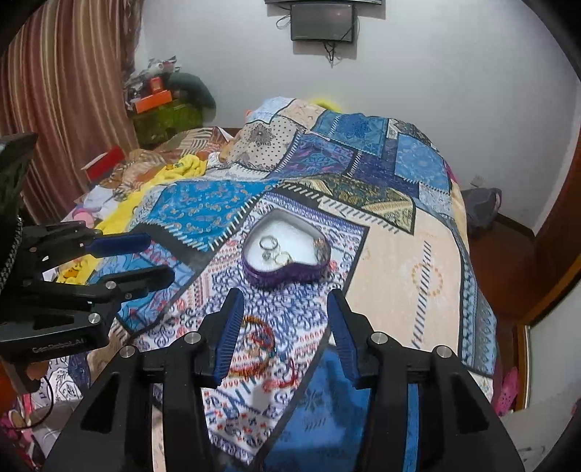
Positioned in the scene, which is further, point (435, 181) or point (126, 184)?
point (126, 184)

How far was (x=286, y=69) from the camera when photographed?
1238 mm

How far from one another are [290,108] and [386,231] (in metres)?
0.657

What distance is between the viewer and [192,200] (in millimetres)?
373

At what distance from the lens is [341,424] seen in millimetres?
125

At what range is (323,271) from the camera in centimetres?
25.7

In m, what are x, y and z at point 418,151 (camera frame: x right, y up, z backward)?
(0.438, 0.289, -0.640)

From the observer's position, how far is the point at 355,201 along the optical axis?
35.7 centimetres

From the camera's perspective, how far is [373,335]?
77mm

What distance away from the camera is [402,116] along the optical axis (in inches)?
47.06

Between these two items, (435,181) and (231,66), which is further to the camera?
(231,66)

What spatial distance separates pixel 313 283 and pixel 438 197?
0.532 meters

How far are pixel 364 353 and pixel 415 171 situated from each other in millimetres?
702

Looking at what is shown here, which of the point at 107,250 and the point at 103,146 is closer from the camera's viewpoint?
the point at 107,250

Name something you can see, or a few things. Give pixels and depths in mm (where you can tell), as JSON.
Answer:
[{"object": "green box", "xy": [166, 119], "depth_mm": 1313}, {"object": "striped curtain", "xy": [64, 89]}, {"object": "purple heart-shaped box", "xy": [274, 277], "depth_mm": 237}]

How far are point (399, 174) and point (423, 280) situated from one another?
45.5 cm

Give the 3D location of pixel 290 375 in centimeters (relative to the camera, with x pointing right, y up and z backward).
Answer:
(0.1, -12.1, -17.0)

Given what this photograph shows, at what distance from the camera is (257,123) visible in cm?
69.5
